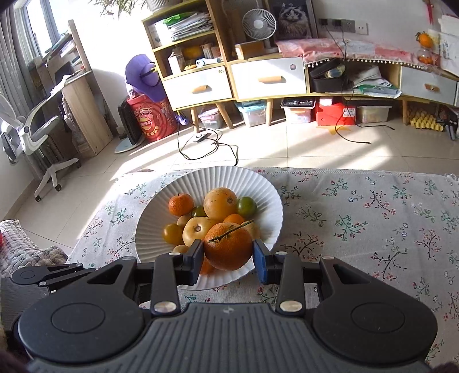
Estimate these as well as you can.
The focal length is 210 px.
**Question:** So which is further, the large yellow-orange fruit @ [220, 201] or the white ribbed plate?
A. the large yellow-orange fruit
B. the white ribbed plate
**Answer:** B.

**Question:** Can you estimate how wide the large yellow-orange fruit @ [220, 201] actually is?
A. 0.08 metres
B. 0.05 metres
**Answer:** B.

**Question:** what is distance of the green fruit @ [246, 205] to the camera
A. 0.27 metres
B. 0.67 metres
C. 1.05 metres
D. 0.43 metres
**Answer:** A.

